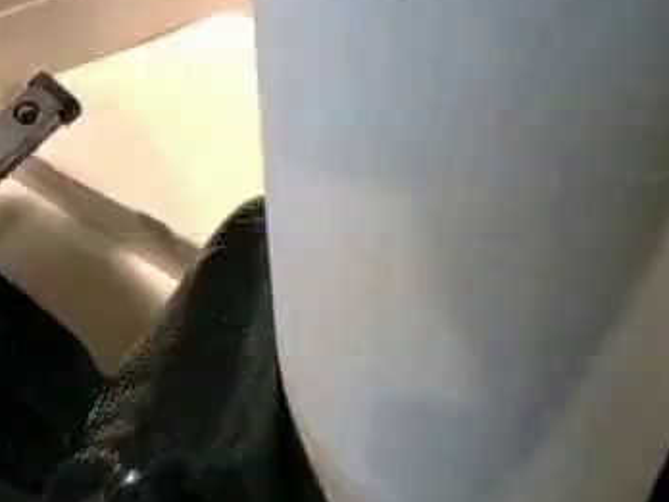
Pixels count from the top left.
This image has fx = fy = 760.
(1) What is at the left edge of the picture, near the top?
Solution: It is the end of a greyish bar-like part with a dark tip and a small round dark fastener or hole.
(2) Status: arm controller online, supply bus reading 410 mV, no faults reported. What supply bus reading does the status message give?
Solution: 410 mV
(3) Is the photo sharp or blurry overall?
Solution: The photo is blurry, with soft edges and little fine detail.
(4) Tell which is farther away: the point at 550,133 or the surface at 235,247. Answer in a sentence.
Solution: The surface at 235,247 is more distant.
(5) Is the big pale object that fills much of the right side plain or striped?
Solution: Plain
